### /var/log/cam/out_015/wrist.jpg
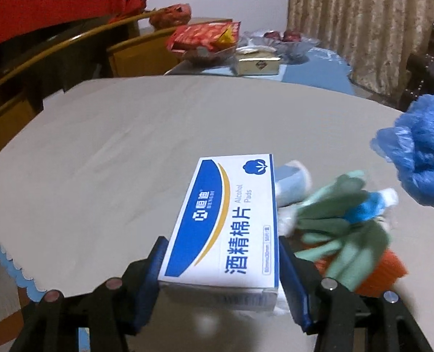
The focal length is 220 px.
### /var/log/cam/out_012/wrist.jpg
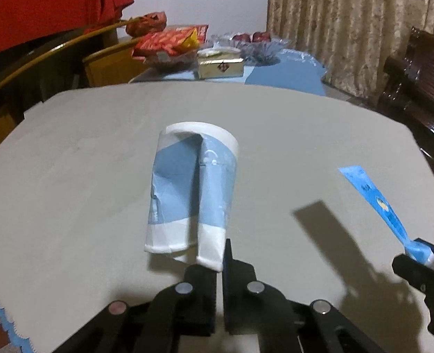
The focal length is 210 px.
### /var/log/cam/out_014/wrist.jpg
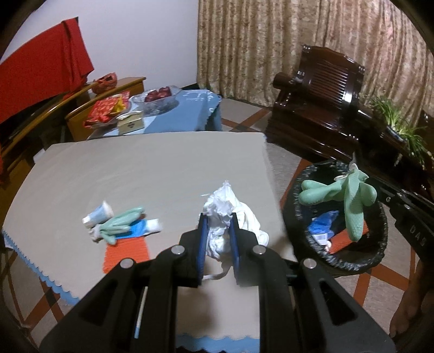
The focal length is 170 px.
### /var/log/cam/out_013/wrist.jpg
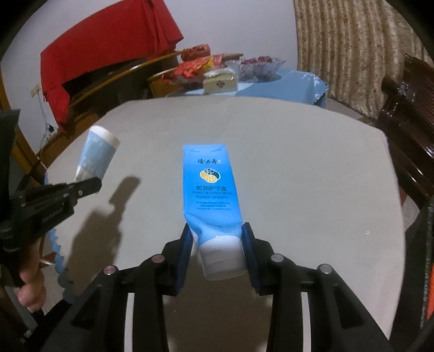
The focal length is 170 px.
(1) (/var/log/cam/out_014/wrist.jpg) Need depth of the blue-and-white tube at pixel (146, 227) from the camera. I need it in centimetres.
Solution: 31.6 cm.
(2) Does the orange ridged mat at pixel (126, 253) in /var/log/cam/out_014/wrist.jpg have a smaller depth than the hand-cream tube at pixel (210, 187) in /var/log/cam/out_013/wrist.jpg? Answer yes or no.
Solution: No.
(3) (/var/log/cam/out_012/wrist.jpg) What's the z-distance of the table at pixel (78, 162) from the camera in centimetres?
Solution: 31.7 cm.
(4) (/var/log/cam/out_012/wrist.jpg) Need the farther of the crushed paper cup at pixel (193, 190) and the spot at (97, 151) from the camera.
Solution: The spot at (97, 151).
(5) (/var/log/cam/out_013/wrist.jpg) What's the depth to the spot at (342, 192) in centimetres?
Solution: 18.7 cm.
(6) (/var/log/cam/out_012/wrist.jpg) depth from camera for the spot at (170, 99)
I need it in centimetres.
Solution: 44.8 cm.
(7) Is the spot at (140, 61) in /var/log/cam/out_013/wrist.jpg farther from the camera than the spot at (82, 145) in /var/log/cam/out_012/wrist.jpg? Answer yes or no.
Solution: Yes.
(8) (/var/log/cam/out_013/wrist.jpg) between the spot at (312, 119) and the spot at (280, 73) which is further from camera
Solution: The spot at (280, 73).
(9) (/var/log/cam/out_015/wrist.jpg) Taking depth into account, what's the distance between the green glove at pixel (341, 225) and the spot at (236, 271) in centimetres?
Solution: 15.2 cm.
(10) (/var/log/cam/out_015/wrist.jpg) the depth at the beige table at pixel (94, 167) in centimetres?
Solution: 35.0 cm.
